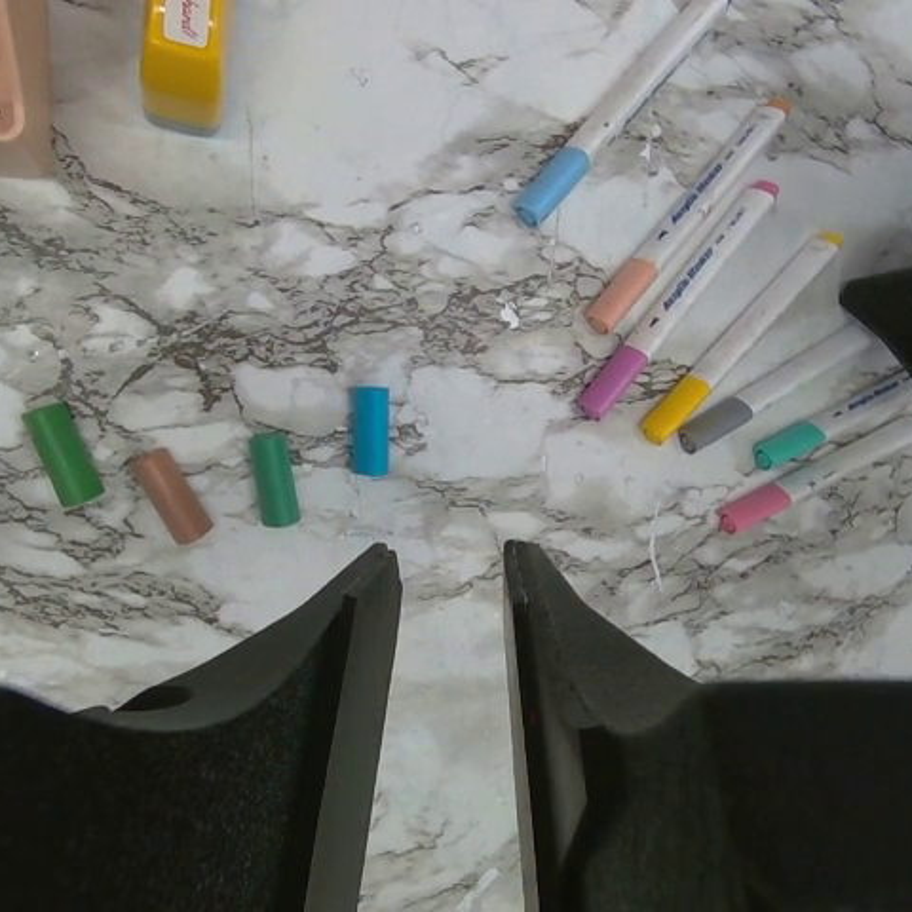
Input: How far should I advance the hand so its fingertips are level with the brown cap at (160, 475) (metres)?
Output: 0.064
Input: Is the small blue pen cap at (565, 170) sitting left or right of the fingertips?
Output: right
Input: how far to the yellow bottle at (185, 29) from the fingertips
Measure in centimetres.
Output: 14.4
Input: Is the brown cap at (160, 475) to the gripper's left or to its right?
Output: left
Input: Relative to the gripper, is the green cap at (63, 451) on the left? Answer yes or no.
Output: Yes.
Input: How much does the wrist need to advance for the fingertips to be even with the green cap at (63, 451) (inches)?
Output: 2.5
